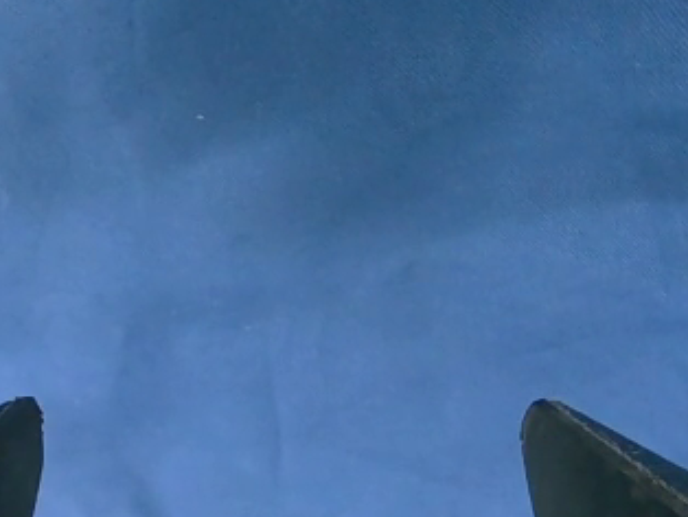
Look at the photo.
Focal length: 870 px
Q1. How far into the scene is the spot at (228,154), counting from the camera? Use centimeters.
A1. 16.8

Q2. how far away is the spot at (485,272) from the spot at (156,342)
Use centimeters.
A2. 8.0

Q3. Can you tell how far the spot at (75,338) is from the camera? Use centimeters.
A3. 20.6

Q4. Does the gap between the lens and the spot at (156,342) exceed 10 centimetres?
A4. Yes

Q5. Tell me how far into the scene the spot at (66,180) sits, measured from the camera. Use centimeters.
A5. 17.2

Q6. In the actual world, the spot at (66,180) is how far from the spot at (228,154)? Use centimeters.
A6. 3.4

